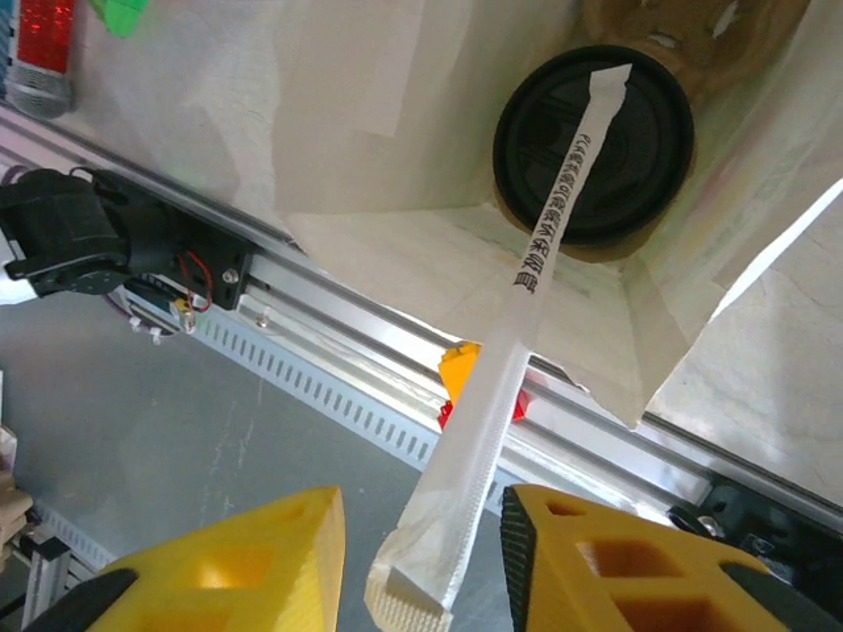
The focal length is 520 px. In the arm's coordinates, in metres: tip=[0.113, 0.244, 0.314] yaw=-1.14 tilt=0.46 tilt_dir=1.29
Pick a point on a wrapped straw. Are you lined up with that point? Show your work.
Wrapped straw: pixel (553, 212)
Where the gripper would land: (423, 512)
Error right in the picture ≈ 0.011 m
Error up in the picture ≈ 0.055 m
Picture right, in the arm's axes = (cos(yaw), sin(yaw)) = (cos(-1.14), sin(-1.14)) = (0.418, -0.909)
Picture up, in the arm's axes = (-sin(yaw), cos(yaw)) = (0.909, 0.418)
Move = error right * picture right + error up * picture up = 0.011 * (0.418, -0.909) + 0.055 * (0.909, 0.418) = (0.055, 0.013) m
Goal = tip + move = (0.113, 0.244) + (0.055, 0.013) = (0.168, 0.257) m
Length of the move = sqrt(0.055^2 + 0.013^2) = 0.057 m
Lined up (within 0.02 m)? 0.057 >= 0.02, so no
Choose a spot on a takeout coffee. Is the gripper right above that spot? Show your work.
Takeout coffee: pixel (639, 132)
Where the gripper would land: (423, 512)
Error right in the picture ≈ 0.037 m
Error up in the picture ≈ 0.091 m
Picture right, in the arm's axes = (cos(yaw), sin(yaw)) = (cos(-1.14), sin(-1.14)) = (0.418, -0.909)
Picture up, in the arm's axes = (-sin(yaw), cos(yaw)) = (0.909, 0.418)
Move = error right * picture right + error up * picture up = 0.037 * (0.418, -0.909) + 0.091 * (0.909, 0.418) = (0.098, 0.004) m
Goal = tip + move = (0.113, 0.244) + (0.098, 0.004) = (0.211, 0.248) m
Length of the move = sqrt(0.098^2 + 0.004^2) = 0.098 m
Lined up (within 0.02 m)? 0.098 >= 0.02, so no
